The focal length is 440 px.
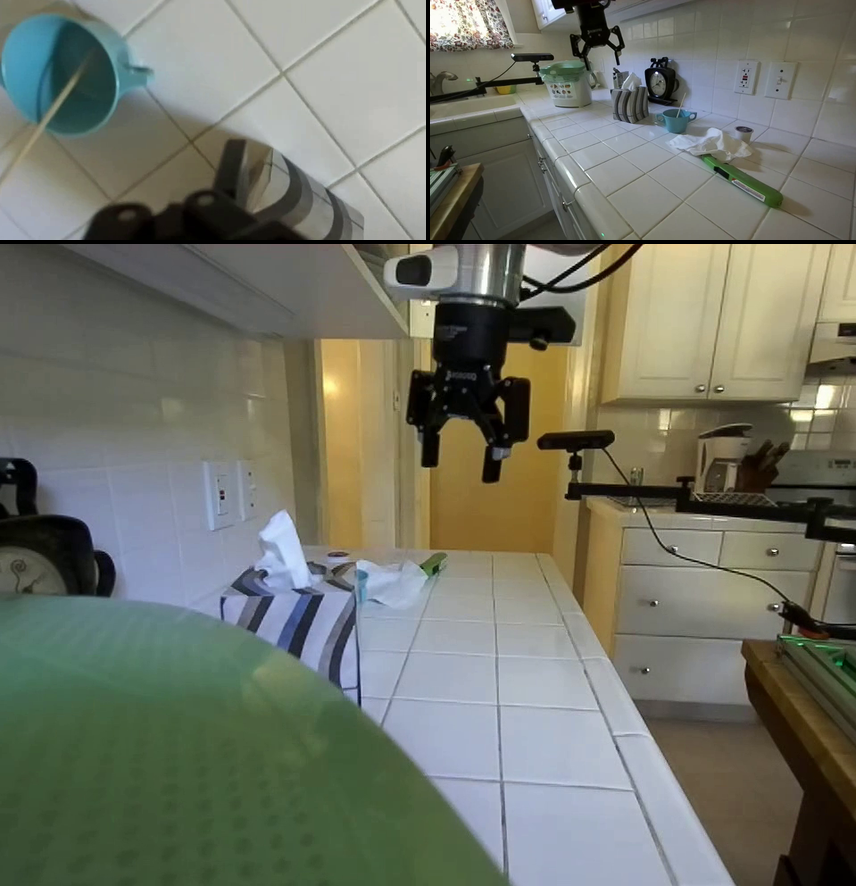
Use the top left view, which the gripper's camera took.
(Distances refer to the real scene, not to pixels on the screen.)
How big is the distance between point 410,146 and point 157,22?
251 millimetres

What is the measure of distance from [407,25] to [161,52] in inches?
8.49

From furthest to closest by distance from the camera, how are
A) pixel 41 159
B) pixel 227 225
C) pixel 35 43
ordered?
pixel 41 159 → pixel 35 43 → pixel 227 225

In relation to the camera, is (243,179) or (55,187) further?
(55,187)

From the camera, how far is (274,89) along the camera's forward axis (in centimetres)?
39.2

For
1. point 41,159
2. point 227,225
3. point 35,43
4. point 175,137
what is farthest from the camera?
point 41,159

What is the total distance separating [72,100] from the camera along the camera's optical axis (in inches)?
16.99

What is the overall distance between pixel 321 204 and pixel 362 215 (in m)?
0.059

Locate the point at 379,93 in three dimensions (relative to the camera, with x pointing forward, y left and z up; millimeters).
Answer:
(366, -144, 22)

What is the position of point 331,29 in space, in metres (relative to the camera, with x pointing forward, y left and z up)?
(0.360, -0.099, 0.076)

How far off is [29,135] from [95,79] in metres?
0.107

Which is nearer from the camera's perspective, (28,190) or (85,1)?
(85,1)

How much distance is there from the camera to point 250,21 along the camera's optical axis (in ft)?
1.240

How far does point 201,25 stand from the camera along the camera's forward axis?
39.2 centimetres

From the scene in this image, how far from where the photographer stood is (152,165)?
455mm

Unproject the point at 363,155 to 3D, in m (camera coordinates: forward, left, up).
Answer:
(0.389, -0.137, -0.033)

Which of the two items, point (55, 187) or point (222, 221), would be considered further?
point (55, 187)

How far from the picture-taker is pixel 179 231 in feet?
0.379

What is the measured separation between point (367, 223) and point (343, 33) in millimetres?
184

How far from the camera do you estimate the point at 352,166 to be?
39.5cm

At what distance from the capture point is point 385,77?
1.180 ft

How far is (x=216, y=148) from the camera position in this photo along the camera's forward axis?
42.8 centimetres

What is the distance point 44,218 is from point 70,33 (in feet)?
0.702
